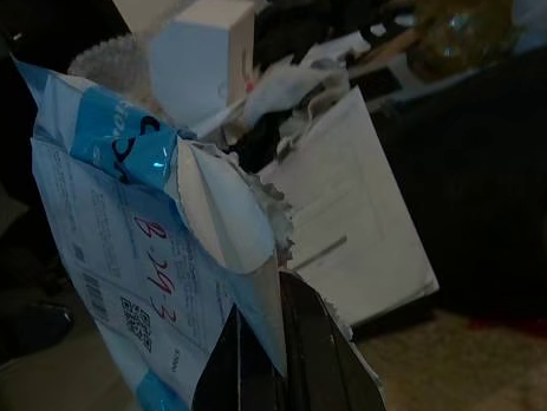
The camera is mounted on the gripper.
### For pixel column 336, row 338 and pixel column 163, row 363, which is farther from the camera?
Pixel column 163, row 363 is deeper.

### Answer this for the image: pixel column 177, row 402 closer to the camera than pixel column 297, row 358?
nope

### What's the straight distance from the mailer bag @ column 142, row 289 over to pixel column 233, row 363?
Estimated: 0.082 meters.

### Depth ordering question: the mailer bag @ column 142, row 289 in front of pixel column 332, row 84 relative to the camera?
yep

### How far from pixel column 336, row 338 is pixel column 332, row 84?
~0.248 meters

### Is pixel column 319, row 102 farther from the camera than pixel column 233, row 363?
yep

